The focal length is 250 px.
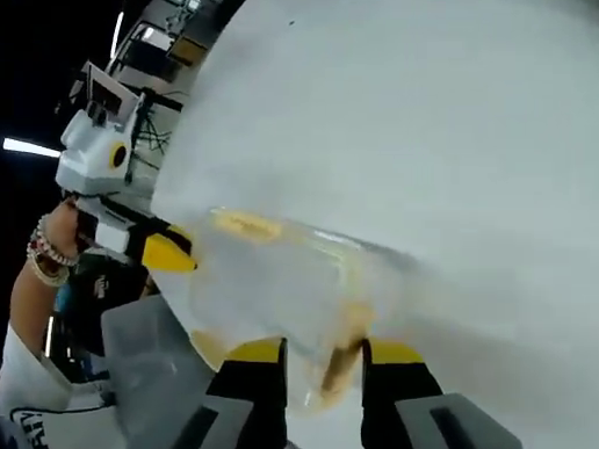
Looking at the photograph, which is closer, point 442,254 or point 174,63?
point 442,254

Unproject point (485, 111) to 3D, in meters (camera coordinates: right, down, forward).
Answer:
(0.137, -0.087, 0.131)

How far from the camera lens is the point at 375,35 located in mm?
212

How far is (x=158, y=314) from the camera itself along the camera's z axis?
0.444 meters

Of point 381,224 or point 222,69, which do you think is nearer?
point 381,224

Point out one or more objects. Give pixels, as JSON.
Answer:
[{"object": "yellow latch", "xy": [244, 225]}, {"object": "container", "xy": [288, 287]}]

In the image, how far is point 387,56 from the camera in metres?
0.198

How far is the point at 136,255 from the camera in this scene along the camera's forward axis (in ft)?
0.563

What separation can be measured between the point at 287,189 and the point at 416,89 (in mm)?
160

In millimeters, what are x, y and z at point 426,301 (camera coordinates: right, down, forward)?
(85, 52, 145)

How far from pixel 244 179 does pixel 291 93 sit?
0.128m

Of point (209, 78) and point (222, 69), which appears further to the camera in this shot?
point (209, 78)

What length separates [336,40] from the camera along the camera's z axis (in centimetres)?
25.4

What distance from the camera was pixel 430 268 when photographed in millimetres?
148

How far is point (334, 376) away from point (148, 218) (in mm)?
237

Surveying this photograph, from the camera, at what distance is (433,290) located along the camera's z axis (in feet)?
0.470

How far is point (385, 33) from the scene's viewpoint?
0.203m

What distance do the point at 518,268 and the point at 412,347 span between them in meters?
0.091
